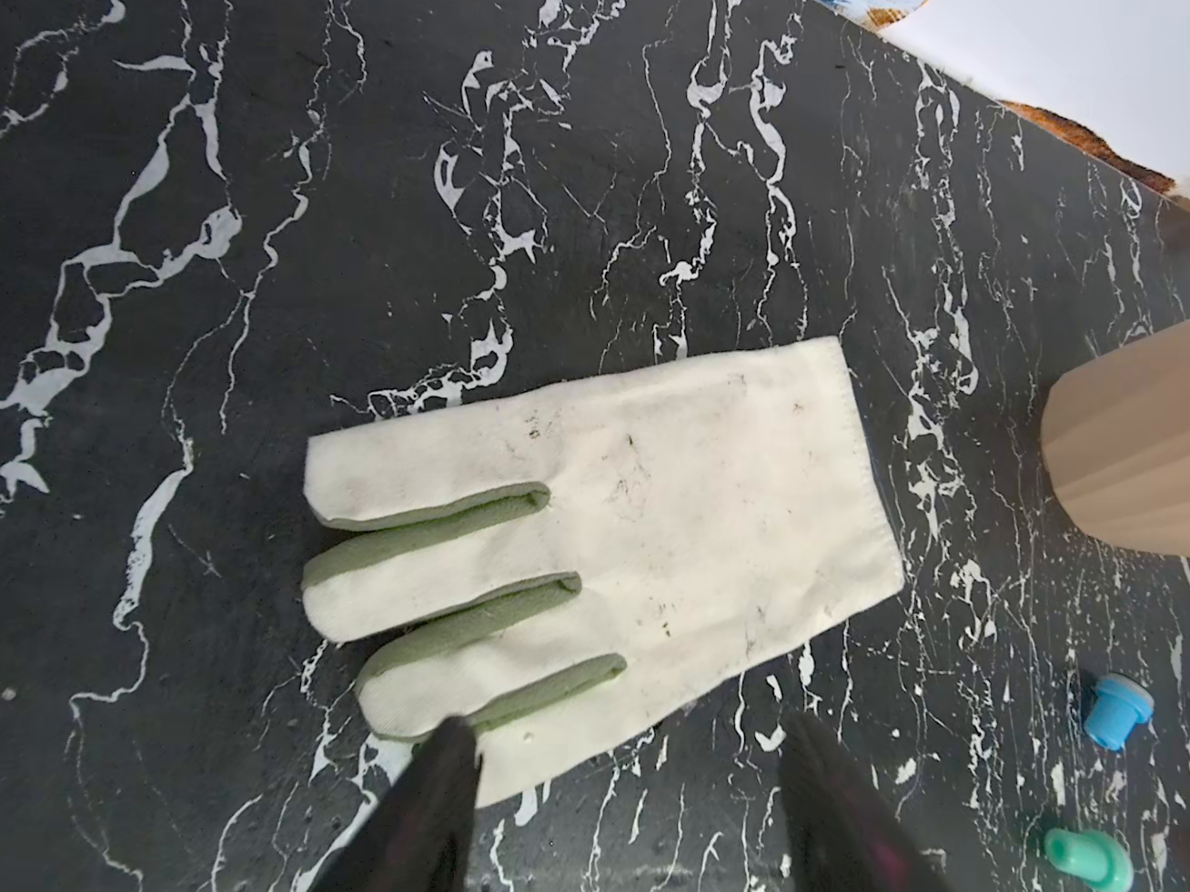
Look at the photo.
Counting sideways only, which of the glove or the blue cap located at (1124, 702) sits farther from the left side of the frame?

the blue cap

Would pushing the blue cap located at (1124, 702) away from the glove send it rightward in this image?

yes

Scanning the photo bottom row first and moving up, which gets encountered later, the glove or the blue cap located at (1124, 702)?

the glove

